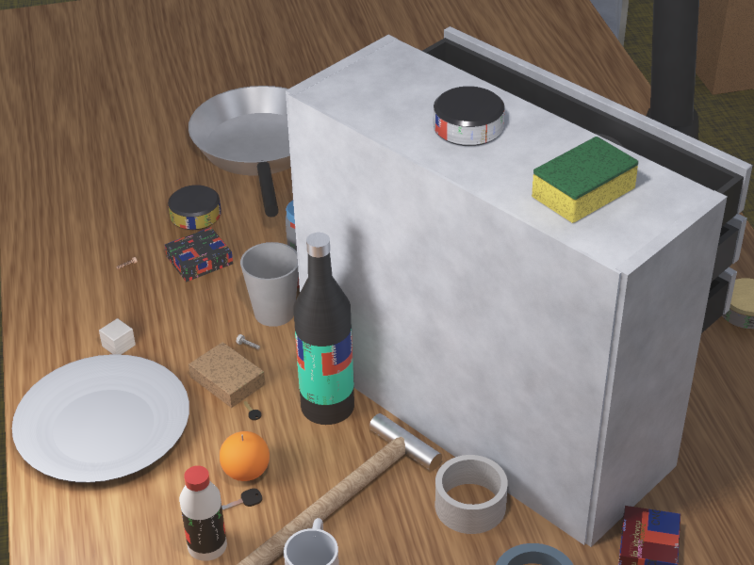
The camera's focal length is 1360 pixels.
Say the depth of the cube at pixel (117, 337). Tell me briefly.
Around 1.99 m.
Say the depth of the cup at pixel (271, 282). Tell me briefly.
Around 1.98 m.
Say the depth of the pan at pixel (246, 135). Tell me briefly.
Around 2.43 m.
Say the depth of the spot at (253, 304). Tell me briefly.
Around 2.04 m.
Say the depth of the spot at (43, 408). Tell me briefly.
Around 1.91 m.
